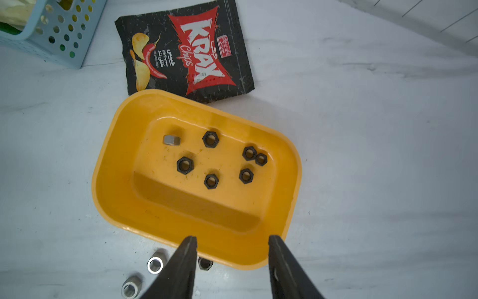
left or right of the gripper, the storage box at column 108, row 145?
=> Left.
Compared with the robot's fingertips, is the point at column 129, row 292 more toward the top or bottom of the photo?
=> Bottom.
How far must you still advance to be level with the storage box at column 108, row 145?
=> Approx. 12.1 cm.
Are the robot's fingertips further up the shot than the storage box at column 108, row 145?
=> No.
